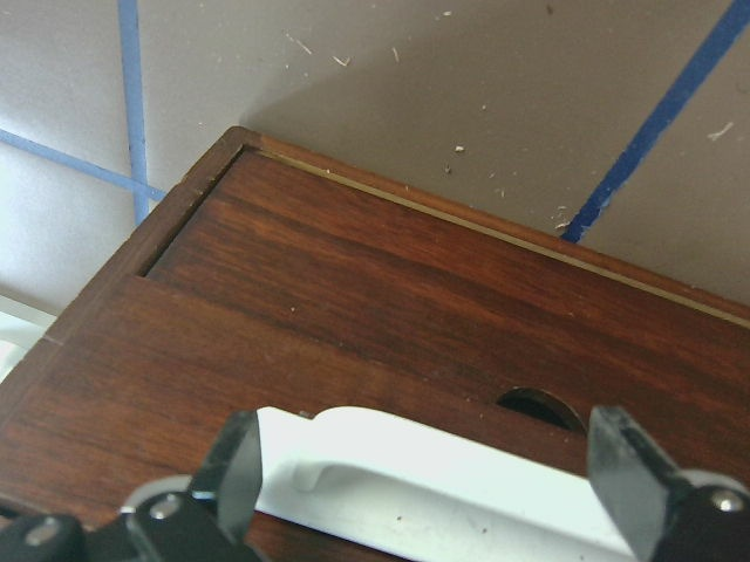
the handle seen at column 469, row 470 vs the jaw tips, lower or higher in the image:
lower
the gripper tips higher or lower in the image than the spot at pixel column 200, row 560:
higher
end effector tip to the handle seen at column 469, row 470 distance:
3 cm
